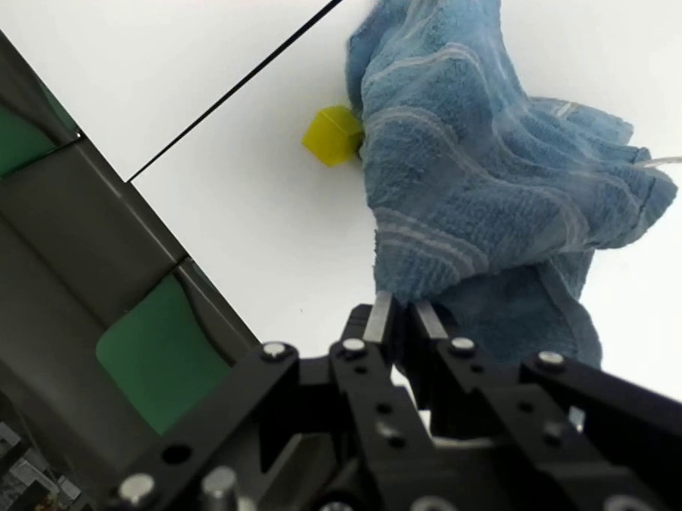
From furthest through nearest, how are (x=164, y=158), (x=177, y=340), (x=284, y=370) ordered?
1. (x=177, y=340)
2. (x=164, y=158)
3. (x=284, y=370)

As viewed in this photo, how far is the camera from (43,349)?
155.8cm

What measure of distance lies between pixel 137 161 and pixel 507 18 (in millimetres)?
552

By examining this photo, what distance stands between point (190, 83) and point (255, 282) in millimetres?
322

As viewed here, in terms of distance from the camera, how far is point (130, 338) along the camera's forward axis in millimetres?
1126

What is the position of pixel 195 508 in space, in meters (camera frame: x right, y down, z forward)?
(-0.025, 0.043, 0.085)

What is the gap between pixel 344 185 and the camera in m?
0.688

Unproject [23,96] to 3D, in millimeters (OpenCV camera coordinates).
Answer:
(-766, -385, 1180)

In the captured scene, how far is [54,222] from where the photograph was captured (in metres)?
1.425

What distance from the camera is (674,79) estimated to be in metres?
0.521

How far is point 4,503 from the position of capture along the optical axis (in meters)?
3.933

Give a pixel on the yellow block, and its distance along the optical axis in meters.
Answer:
[332, 135], 0.617 meters

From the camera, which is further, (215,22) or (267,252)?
(267,252)

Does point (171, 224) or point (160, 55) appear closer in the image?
point (160, 55)

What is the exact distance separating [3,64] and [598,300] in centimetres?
135.7

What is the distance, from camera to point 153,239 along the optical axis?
1.325 meters

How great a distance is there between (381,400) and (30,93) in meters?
1.395

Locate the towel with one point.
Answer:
(459, 162)

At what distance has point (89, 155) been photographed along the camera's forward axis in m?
1.250
